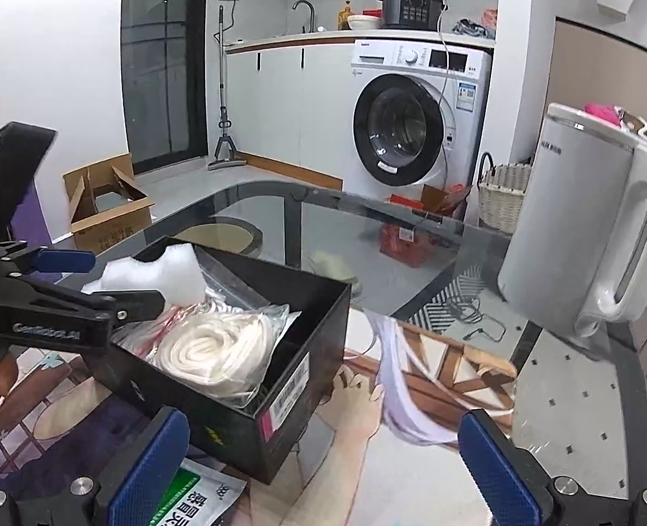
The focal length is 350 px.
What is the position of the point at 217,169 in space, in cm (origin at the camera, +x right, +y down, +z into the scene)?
(-74.4, -68.1, 235.0)

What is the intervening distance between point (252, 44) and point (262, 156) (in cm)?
78.8

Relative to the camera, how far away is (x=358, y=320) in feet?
1.01

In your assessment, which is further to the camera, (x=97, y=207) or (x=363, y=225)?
(x=97, y=207)

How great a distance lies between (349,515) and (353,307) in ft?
0.65

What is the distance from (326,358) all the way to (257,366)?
2.27 inches

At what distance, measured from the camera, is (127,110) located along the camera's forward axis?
1.86 m

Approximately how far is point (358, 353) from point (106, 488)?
0.762 feet

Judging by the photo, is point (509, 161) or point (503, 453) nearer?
point (503, 453)

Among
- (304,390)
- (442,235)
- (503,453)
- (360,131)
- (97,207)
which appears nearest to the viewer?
(503,453)

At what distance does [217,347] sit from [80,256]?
15.8 cm

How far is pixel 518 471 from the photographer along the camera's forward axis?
0.217ft

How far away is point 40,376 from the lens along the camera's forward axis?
22.7 cm

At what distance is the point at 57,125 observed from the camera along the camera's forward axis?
3.543ft

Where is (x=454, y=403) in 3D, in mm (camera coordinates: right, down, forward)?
(98, 101, 231)

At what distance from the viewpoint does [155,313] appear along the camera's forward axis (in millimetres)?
198

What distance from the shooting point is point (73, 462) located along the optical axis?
16.5 cm

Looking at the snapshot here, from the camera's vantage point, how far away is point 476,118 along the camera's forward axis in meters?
1.16

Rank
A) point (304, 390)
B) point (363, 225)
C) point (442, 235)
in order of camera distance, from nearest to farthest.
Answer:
1. point (304, 390)
2. point (442, 235)
3. point (363, 225)

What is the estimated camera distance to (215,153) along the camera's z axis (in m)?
2.37

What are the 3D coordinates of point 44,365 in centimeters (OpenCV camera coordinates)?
(-26.3, 8.2, 23.9)

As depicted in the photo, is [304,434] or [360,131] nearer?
[304,434]

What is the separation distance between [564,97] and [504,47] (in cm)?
56.3
